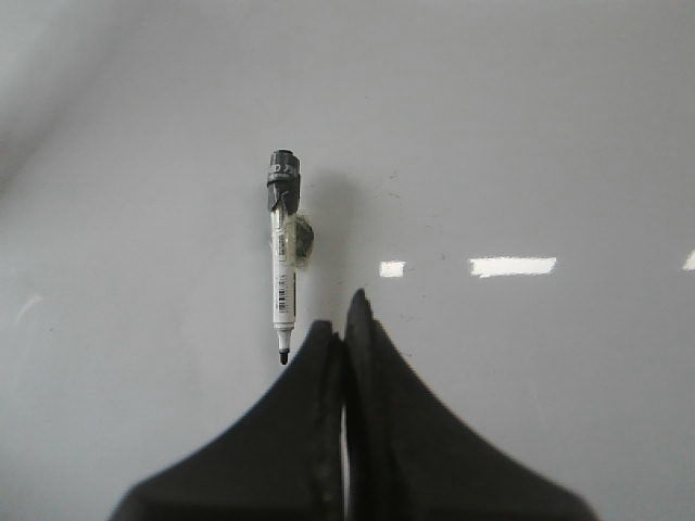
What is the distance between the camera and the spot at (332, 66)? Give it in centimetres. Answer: approximately 38.5 centimetres
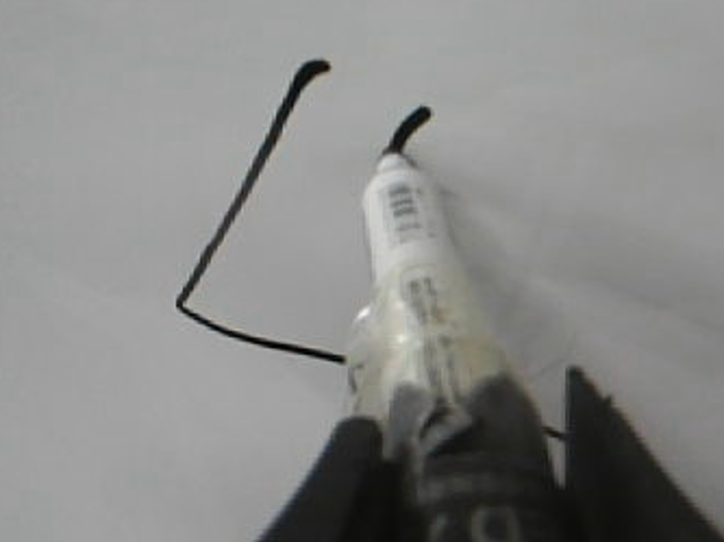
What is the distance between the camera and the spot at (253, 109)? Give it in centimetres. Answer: approximately 23.7 centimetres
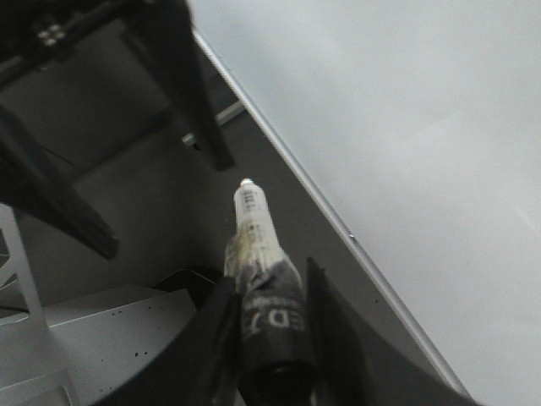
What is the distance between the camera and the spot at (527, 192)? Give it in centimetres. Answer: approximately 25.8 centimetres
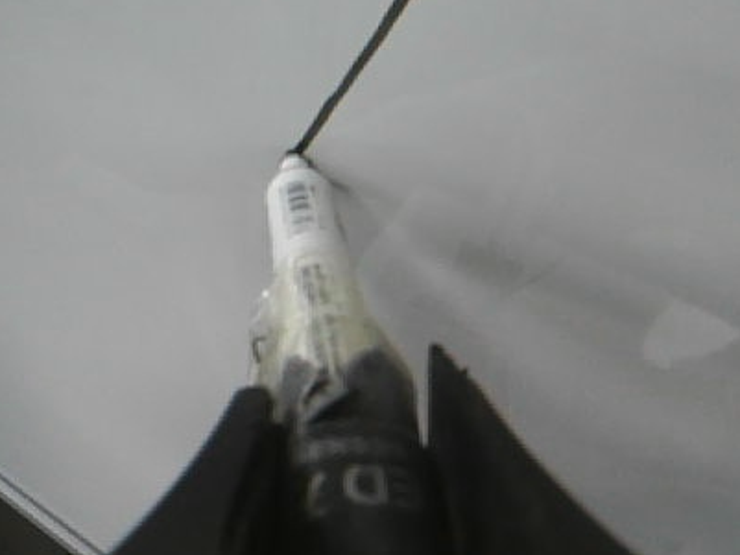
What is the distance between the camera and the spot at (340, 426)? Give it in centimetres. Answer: approximately 10.0 centimetres
